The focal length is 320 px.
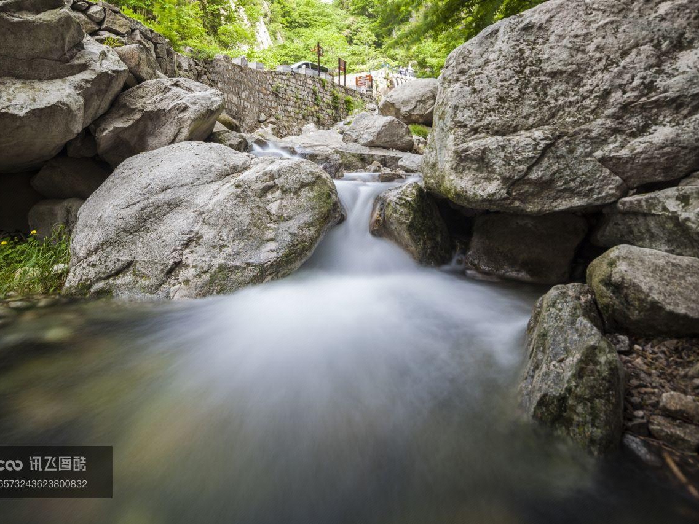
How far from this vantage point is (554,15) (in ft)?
10.6

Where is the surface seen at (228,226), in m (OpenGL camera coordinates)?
(-1.53, 0.46, -4.00)

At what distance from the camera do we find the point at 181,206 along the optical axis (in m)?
4.17

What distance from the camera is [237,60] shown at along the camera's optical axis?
14249 mm

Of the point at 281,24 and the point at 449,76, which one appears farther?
the point at 281,24

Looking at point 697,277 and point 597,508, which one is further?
point 697,277

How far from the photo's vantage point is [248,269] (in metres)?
3.92

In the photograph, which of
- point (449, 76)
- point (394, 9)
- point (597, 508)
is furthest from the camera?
point (394, 9)

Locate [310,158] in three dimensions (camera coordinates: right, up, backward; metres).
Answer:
(-1.03, 2.75, -8.43)

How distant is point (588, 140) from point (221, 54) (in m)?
12.8

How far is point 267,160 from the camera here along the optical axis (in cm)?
481

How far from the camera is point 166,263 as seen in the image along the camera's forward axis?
12.5ft

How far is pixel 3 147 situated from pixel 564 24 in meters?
6.88

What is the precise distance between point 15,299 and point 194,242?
7.01 feet

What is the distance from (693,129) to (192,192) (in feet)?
17.4

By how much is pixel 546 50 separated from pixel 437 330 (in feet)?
10.0

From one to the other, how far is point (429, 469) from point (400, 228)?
11.6ft

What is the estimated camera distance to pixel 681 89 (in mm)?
2779

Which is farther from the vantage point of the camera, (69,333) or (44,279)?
(44,279)

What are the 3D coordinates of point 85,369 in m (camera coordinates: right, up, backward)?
(-2.10, -0.85, -2.52)

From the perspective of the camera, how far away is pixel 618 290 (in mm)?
2351

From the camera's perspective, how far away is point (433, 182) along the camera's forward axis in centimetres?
415

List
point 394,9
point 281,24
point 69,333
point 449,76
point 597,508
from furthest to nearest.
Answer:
1. point 281,24
2. point 394,9
3. point 449,76
4. point 69,333
5. point 597,508
